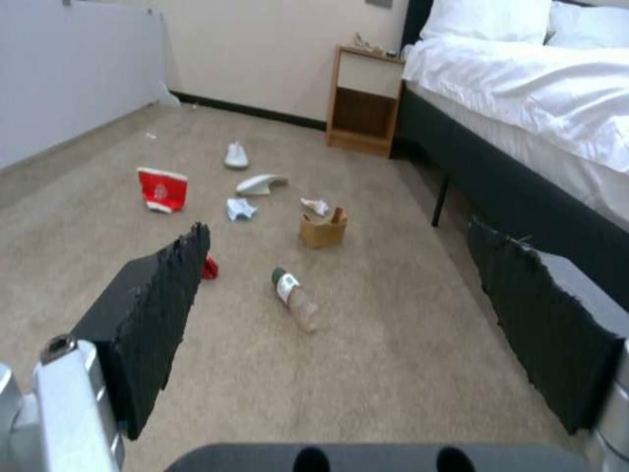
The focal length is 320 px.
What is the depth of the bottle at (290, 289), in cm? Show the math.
True size ≈ 16.0 cm
Opposite edges: (275, 269), (314, 323)
Size in the image = sqrt((314 - 275)^2 + (323 - 269)^2) = 67 px
Distance = focal length * true size / size in the image = 320 * 16.0 / 67 = 76.4 cm
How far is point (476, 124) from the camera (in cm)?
109.8
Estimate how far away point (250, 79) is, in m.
2.186
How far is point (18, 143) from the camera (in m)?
1.109
